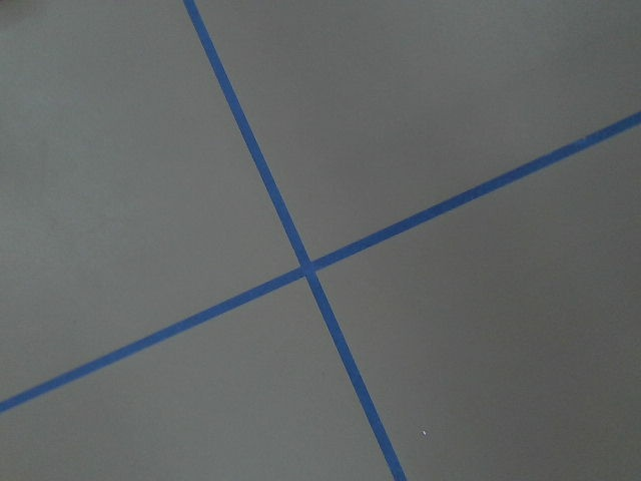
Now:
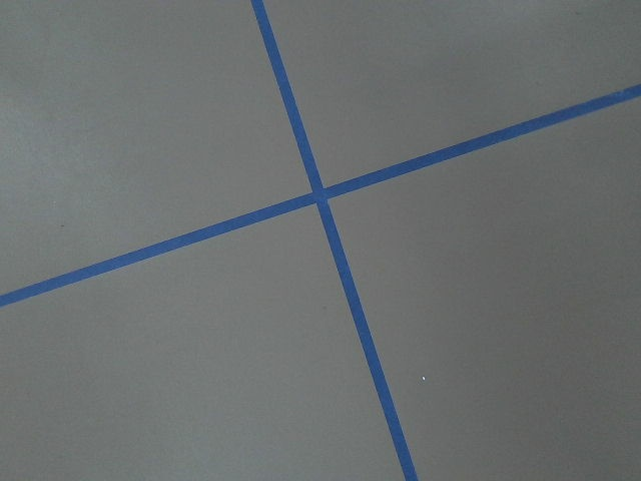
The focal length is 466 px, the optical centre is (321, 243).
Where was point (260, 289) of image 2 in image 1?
[261, 363]
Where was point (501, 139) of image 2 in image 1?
[473, 197]
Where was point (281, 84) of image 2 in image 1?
[260, 167]
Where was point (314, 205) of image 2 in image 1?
[304, 279]
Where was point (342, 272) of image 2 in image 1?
[336, 339]
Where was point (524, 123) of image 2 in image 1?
[493, 179]
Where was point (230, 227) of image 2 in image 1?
[227, 308]
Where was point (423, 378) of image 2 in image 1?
[424, 433]
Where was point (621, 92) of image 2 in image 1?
[584, 139]
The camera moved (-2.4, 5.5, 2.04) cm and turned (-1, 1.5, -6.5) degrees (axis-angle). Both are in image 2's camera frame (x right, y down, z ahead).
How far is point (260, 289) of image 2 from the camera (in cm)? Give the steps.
In image 1: (261, 363)
Lens distortion: small
With the camera's turn undone = (261, 363) rotated by (1, -1.5, 6.5) degrees = (236, 347)
Parallax in y = 347 - 289 = 58 px
Pixels from centre = 347 - 243 = 104 px
Depth = (focal length × move down - pixels from centre × move ahead) / parallax = (466 × 5.5 - 104 × 2.04) / 58 = (2563 - 212.16) / 58 = 2350.84 / 58 = 40.5 cm
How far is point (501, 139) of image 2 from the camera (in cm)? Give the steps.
In image 1: (473, 197)
Lens distortion: small
With the camera's turn undone = (473, 197) rotated by (1, -1.5, 6.5) degrees = (465, 206)
Parallax in y = 206 - 139 = 67 px
Pixels from centre = 206 - 243 = -37 px
Depth = (focal length × move down - pixels from centre × move ahead) / parallax = (466 × 5.5 - (-37) × 2.04) / 67 = (2563 - (-75.48)) / 67 = 2638.48 / 67 = 39.4 cm
